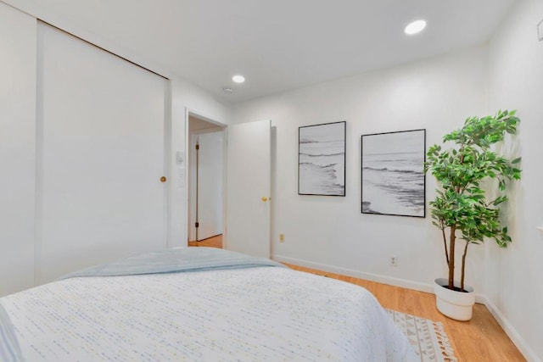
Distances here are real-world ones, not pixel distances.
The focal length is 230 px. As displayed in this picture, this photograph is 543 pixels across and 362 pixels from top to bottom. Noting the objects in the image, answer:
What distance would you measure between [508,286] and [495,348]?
1.52ft

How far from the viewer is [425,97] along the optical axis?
2371mm

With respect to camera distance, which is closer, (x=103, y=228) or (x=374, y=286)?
(x=103, y=228)

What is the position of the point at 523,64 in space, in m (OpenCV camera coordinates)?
(1.72, -0.79, 1.56)

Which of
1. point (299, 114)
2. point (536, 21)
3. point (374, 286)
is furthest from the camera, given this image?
point (299, 114)

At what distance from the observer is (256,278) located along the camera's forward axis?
4.22 ft

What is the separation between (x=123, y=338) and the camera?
79 centimetres

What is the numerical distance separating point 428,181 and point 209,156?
3637mm

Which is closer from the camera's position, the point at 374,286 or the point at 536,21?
the point at 536,21

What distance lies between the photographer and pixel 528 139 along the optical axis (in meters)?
1.52

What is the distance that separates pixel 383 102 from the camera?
8.45 feet

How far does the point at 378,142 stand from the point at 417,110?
0.48 metres

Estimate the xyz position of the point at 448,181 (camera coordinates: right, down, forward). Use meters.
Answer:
(1.52, 0.01, 1.97)

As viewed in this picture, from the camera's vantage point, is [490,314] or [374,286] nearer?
[490,314]

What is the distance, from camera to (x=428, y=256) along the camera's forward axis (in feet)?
7.76

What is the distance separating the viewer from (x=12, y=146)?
1.59m

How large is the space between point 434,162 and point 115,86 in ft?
9.94

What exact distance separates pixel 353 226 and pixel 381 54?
187cm

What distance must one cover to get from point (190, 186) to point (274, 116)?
2.15 m

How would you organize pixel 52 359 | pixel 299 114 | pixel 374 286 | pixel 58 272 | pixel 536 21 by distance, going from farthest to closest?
pixel 299 114 → pixel 374 286 → pixel 58 272 → pixel 536 21 → pixel 52 359

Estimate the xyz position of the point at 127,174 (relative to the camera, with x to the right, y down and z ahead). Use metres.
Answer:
(-1.43, -0.07, 2.28)

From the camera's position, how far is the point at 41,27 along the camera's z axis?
5.71ft

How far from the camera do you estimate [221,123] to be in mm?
3422
